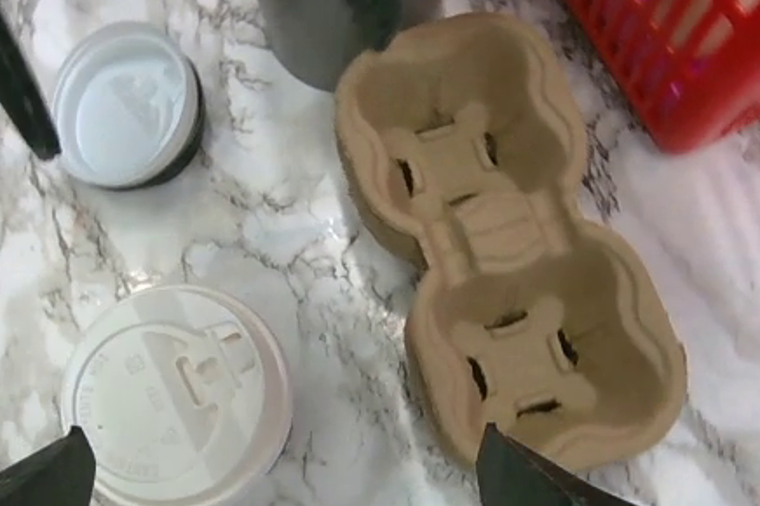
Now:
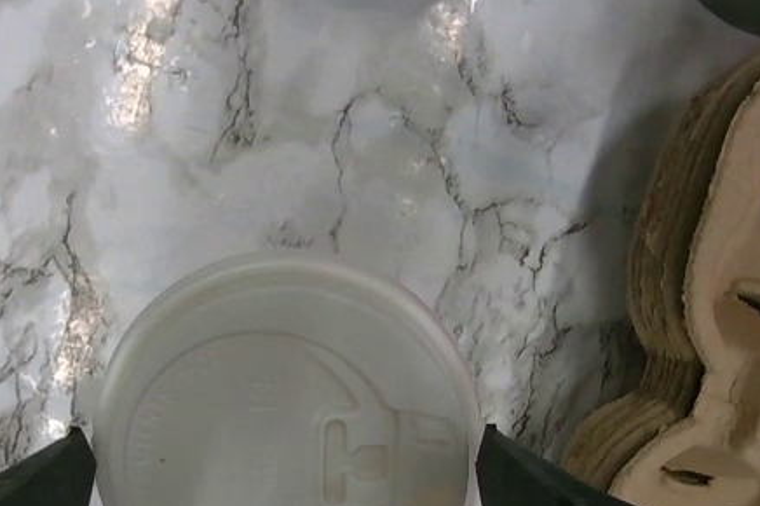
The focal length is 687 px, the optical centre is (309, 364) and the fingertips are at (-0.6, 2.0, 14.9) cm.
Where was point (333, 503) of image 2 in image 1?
[202, 404]
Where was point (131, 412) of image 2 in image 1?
[74, 408]
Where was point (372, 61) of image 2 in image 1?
[183, 228]
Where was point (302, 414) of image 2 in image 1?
[161, 364]
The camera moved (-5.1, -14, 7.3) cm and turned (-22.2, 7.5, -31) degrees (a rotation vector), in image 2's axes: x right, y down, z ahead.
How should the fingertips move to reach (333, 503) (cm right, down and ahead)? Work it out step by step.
In image 1: (202, 404)
Lens distortion: small
Without the rotation = (202, 404) rotated by (22.2, -7.5, 31) degrees = (170, 44)
Disparity in y = 44 − 503 = -459 px
Pixels from centre = 44 − 364 = -320 px
Depth = (focal length × move down − pixels from centre × move ahead) / disparity = (687 × (-14) − (-320) × 7.3) / (-459) = (-9618 − (-2336)) / (-459) = -7282 / (-459) = 15.9 cm
Right of the camera = (x − centre x) × depth / focal length = (333 − 309) × 15.9 / 687 = 0.6 cm
Down from the camera = (y − centre y) × depth / focal length = (503 − 364) × 15.9 / 687 = 3.2 cm
From the fingertips = (right, down, depth) − fingertips = (0.6, 3.2, 15.9) − (-0.6, 2.0, 14.9) = (1.2, 1.2, 1.0) cm
Between the fingers? maybe
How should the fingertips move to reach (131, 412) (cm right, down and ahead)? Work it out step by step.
In image 1: (74, 408)
Lens distortion: small
Without the rotation = (74, 408) rotated by (22.2, -7.5, 31) degrees = (35, -37)
Disparity in y = -37 − 412 = -449 px
Pixels from centre = -37 − 364 = -401 px
Depth = (focal length × move down − pixels from centre × move ahead) / disparity = (687 × (-14) − (-401) × 7.3) / (-449) = (-9618 − (-2927.3)) / (-449) = -6690.7 / (-449) = 14.9 cm
Right of the camera = (x − centre x) × depth / focal length = (131 − 309) × 14.9 / 687 = -3.9 cm
Down from the camera = (y − centre y) × depth / focal length = (412 − 364) × 14.9 / 687 = 1.0 cm
From the fingertips = (right, down, depth) − fingertips = (-3.9, 1.0, 14.9) − (-0.6, 2.0, 14.9) = (-3.3, -1.0, 0.0) cm
Between the fingers? maybe
